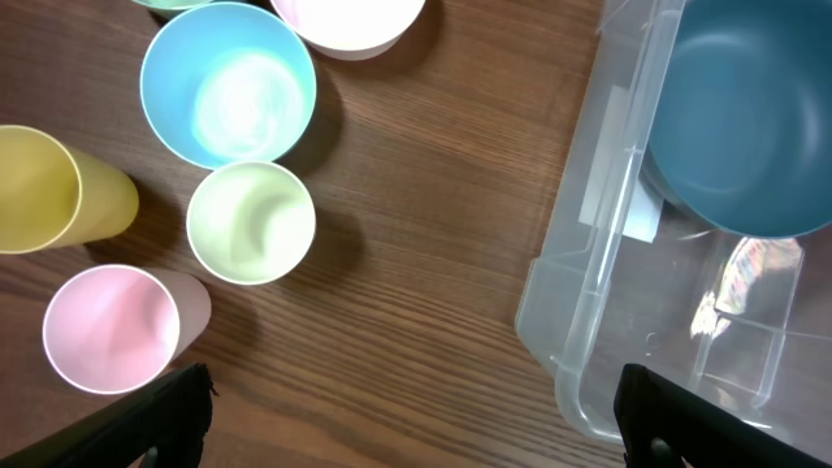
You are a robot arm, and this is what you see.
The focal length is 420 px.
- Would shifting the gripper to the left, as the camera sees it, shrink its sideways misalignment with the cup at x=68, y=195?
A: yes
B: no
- A
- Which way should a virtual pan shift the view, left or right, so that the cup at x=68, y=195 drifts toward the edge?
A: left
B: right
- B
